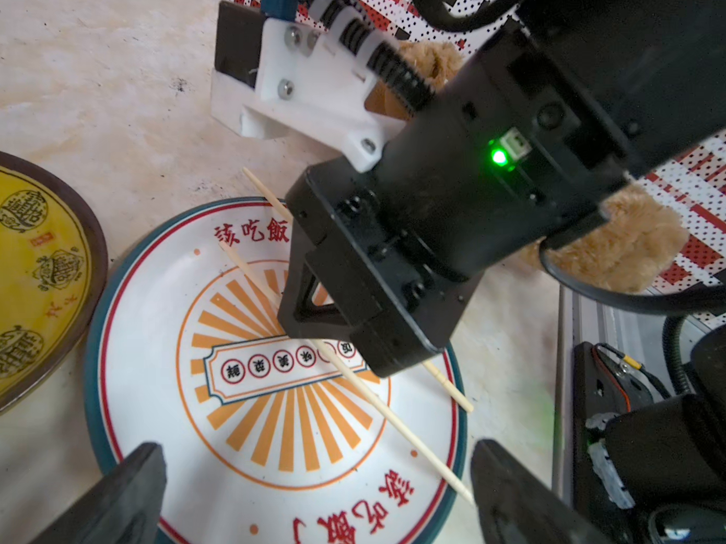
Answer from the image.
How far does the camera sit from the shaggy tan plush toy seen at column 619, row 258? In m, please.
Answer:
0.217 meters
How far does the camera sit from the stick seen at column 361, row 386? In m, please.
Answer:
0.202 meters
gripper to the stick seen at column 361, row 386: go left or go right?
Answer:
right
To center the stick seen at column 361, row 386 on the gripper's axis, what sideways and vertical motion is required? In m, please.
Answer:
right 0.026 meters, then down 0.064 meters
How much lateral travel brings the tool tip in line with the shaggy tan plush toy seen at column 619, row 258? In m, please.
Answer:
right 0.186 meters
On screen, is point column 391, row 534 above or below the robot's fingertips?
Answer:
below
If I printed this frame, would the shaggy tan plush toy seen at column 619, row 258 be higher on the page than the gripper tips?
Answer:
yes
